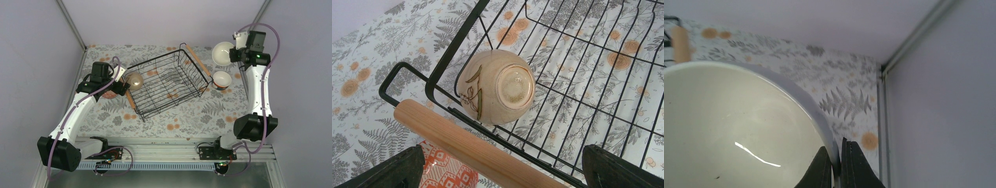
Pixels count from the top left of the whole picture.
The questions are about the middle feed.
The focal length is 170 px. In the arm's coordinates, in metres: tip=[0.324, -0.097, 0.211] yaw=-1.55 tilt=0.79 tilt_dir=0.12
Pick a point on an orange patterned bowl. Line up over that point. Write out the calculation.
Orange patterned bowl: at (445, 168)
Where the gripper would land: (515, 155)
Error right in the picture ≈ -0.116 m
Error up in the picture ≈ -0.021 m
Picture right, in the arm's axes = (cos(yaw), sin(yaw)) = (cos(-1.55), sin(-1.55)) = (0.021, -1.000)
Picture up, in the arm's axes = (-sin(yaw), cos(yaw)) = (1.000, 0.021)
Move = error right × picture right + error up × picture up = -0.116 × (0.021, -1.000) + (-0.021) × (1.000, 0.021) = (-0.023, 0.116) m
New position = tip + move = (0.324, -0.097) + (-0.023, 0.116) = (0.301, 0.019) m
Length of the move = √((-0.023)² + 0.116²) = 0.118 m
Lined up to begin with (within 0.02 m)? 0.118 ≥ 0.02, so no
